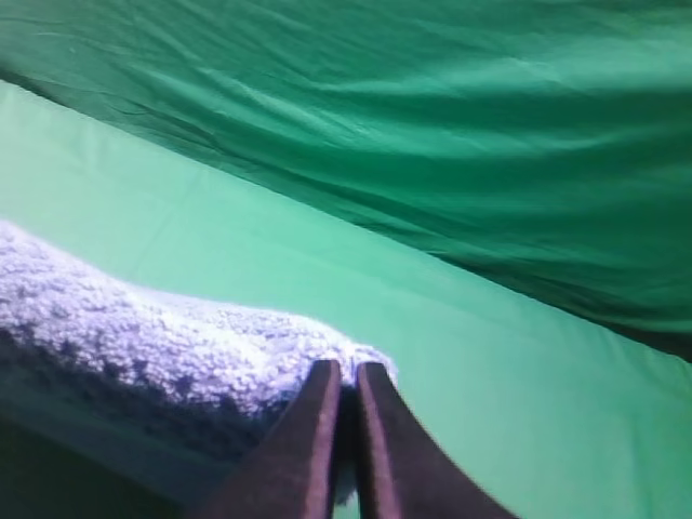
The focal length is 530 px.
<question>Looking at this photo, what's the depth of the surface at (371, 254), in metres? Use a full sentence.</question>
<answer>The camera's distance to the surface at (371, 254) comes out to 0.528 m.</answer>
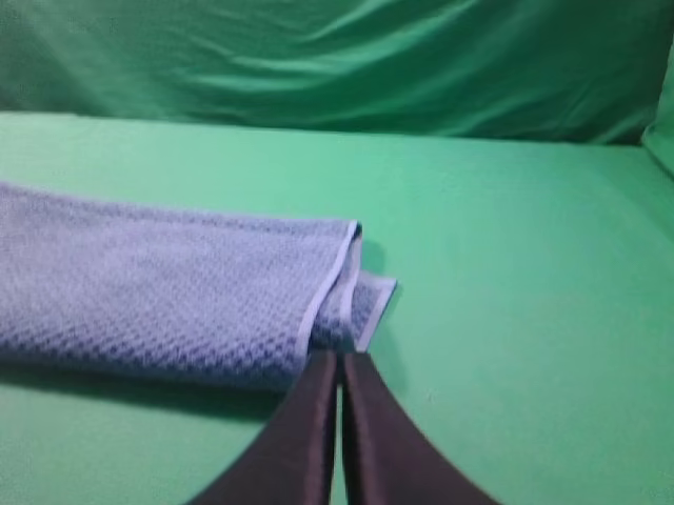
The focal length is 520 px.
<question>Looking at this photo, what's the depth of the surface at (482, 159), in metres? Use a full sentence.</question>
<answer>The camera's distance to the surface at (482, 159) comes out to 0.616 m.</answer>
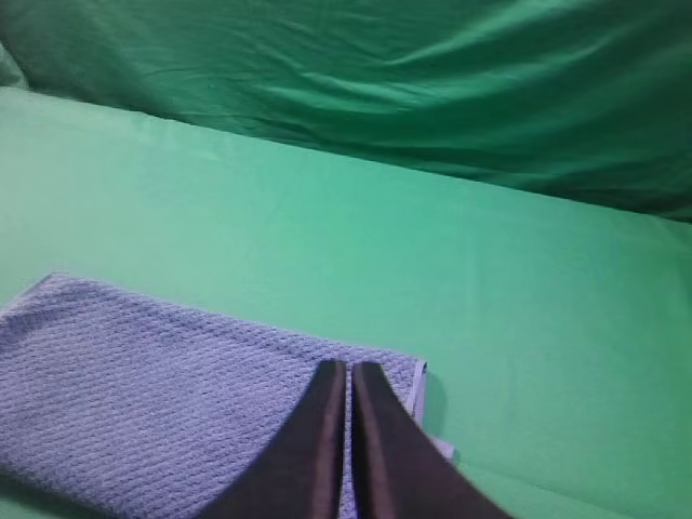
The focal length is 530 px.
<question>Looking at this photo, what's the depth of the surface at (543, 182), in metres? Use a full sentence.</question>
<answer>The camera's distance to the surface at (543, 182) comes out to 0.684 m.</answer>
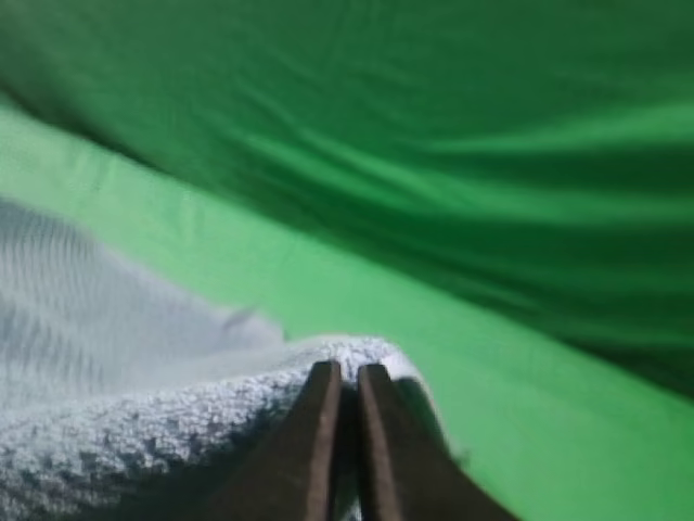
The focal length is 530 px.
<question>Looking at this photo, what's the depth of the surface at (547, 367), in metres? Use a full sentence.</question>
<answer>The camera's distance to the surface at (547, 367) comes out to 0.454 m.</answer>
